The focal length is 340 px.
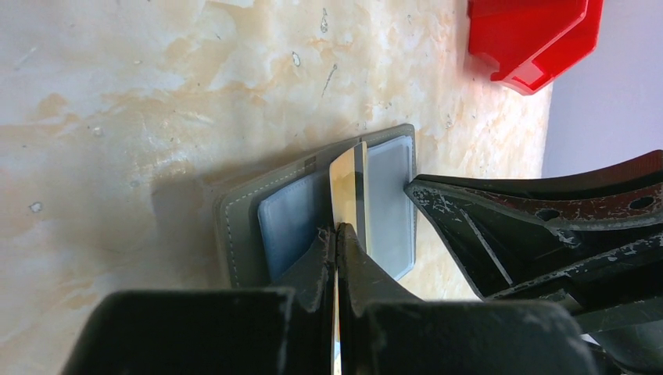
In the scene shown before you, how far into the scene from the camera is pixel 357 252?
0.357 feet

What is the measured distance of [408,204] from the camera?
0.736 feet

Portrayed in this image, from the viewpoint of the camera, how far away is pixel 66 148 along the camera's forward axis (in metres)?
0.09

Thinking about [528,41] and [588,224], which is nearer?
[588,224]

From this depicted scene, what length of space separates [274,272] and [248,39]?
88 mm

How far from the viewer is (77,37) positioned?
8.7 cm

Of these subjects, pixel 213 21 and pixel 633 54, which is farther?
pixel 633 54

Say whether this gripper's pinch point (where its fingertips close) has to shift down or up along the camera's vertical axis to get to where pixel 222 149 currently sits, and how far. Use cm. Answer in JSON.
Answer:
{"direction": "up", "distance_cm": 3.3}

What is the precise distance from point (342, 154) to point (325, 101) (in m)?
0.03

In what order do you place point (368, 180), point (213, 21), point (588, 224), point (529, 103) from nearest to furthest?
point (213, 21)
point (588, 224)
point (368, 180)
point (529, 103)

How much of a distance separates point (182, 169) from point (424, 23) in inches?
7.30

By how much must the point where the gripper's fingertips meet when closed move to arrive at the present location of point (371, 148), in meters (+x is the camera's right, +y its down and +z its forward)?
(0.019, -0.040, 0.035)

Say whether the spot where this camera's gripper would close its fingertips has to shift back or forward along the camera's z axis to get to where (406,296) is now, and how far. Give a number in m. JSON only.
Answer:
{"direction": "back", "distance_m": 0.073}

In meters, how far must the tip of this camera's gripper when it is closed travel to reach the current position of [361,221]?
0.03

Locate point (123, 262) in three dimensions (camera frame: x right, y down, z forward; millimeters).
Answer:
(-66, 23, 103)

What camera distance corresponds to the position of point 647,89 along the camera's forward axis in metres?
0.56

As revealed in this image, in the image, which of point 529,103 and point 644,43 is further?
point 644,43

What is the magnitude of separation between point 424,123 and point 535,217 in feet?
0.36

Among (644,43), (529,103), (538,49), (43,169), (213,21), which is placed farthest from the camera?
(644,43)

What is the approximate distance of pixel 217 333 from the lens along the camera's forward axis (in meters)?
0.03

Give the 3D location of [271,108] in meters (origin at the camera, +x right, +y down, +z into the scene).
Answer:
(-0.027, -0.032, 0.138)

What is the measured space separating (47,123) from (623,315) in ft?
0.69

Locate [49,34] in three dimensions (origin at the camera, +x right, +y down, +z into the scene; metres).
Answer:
(-0.071, -0.038, 0.083)

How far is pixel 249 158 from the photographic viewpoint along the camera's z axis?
13.3 cm

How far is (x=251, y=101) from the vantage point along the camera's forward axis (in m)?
0.13

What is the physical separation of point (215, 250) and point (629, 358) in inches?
7.54

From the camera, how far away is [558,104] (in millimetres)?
641
